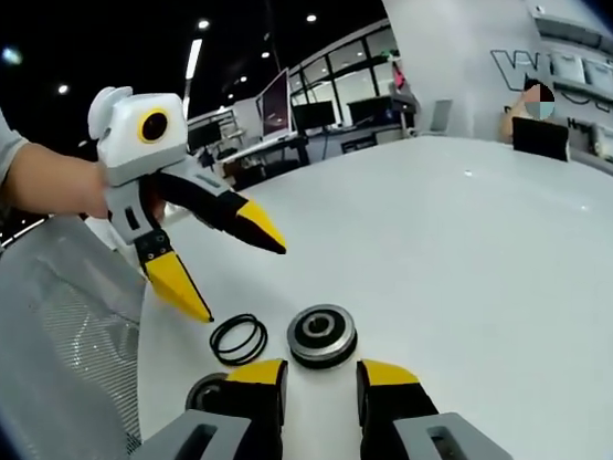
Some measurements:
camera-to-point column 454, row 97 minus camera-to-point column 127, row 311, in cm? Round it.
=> Point column 454, row 97 sits 139 centimeters further back.
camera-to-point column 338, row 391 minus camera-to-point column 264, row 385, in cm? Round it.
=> Point column 338, row 391 sits 3 centimeters further back.
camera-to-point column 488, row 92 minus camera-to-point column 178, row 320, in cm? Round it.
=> Point column 488, row 92 sits 119 centimeters further back.
